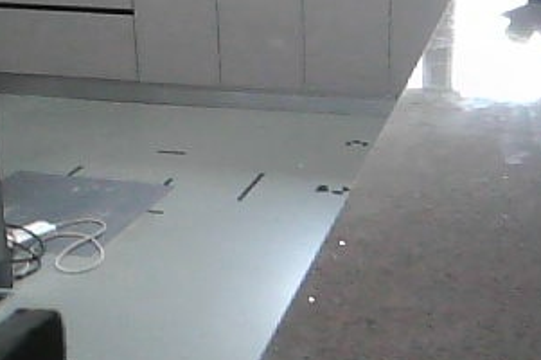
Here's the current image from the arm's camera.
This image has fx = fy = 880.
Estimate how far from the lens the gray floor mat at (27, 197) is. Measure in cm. 319.7 cm
